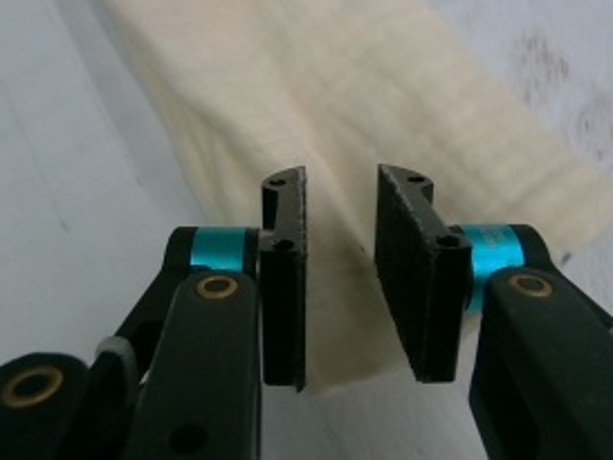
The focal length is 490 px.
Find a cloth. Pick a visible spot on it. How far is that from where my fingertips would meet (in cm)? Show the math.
Where the fingertips would meet: at (329, 218), depth ≈ 11.2 cm
Cloth: at (304, 68), depth ≈ 14.0 cm
Ahead = object depth - fingertip depth = 14.0 - 11.2 = 2.8 cm
Right of the fingertips ≈ -0.5 cm
Down from the fingertips ≈ -4.1 cm
Straight-line distance = sqrt(ahead^2 + right^2 + down^2) = sqrt(2.8^2 + (-0.5)^2 + (-4.1)^2) = 5.0 cm
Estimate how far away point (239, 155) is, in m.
0.121
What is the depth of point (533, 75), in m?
0.140
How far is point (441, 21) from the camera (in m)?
0.151
